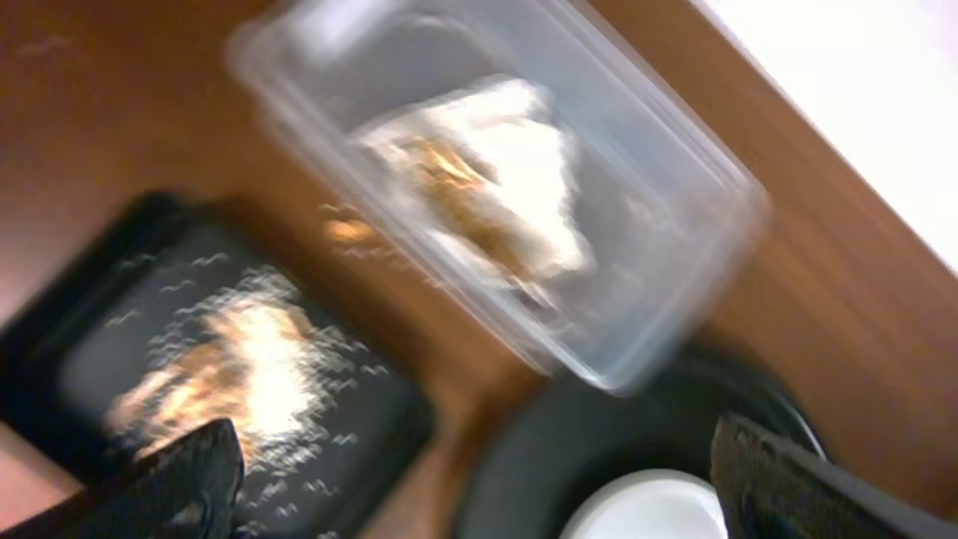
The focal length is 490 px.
* **the shallow black tray at pixel (75, 349) lateral displacement relative to the gripper:** left 29.4 centimetres
* **fingers to the shallow black tray at pixel (75, 349) forward along the approach axis:** 21.6 centimetres
